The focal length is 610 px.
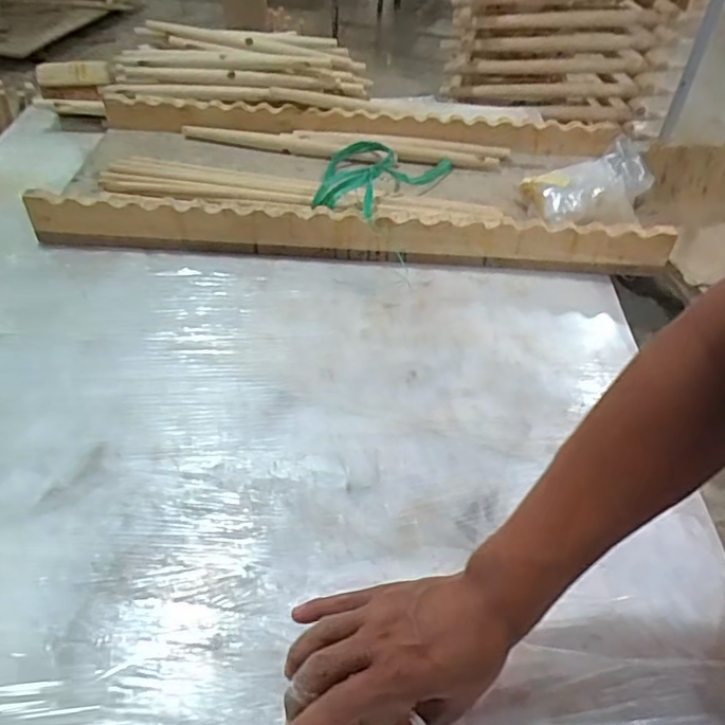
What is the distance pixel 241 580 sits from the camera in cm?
52.2

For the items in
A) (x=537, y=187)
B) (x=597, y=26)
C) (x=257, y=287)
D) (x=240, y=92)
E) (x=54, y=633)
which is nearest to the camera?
(x=54, y=633)

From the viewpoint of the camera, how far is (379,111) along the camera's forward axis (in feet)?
3.584

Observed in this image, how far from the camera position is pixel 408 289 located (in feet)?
2.704

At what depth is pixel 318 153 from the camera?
105.4cm

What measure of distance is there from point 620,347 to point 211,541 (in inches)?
20.81

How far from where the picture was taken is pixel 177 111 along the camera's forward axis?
1.083 meters

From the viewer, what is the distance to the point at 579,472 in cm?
40.2

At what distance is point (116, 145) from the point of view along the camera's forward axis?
1017 millimetres

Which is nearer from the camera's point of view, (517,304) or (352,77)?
(517,304)

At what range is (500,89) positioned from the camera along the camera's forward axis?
2.107 m

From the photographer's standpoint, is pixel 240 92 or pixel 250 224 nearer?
pixel 250 224

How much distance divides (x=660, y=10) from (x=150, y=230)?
183.2 centimetres

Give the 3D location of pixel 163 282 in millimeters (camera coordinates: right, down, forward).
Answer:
(-263, -106, 810)

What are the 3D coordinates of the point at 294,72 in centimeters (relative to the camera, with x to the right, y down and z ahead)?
(-11.8, -50.5, 106.8)

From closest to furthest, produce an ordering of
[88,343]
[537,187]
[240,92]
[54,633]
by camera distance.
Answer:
[54,633]
[88,343]
[537,187]
[240,92]

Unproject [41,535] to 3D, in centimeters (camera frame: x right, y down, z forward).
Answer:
(-28.3, 15.2, 54.3)

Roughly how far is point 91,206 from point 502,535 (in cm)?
68.3

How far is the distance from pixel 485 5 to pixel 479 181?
1.256 m

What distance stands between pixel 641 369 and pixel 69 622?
0.468 metres

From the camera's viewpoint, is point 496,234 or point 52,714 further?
point 496,234

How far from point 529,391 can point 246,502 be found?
338mm

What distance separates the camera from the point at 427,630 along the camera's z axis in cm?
42.0
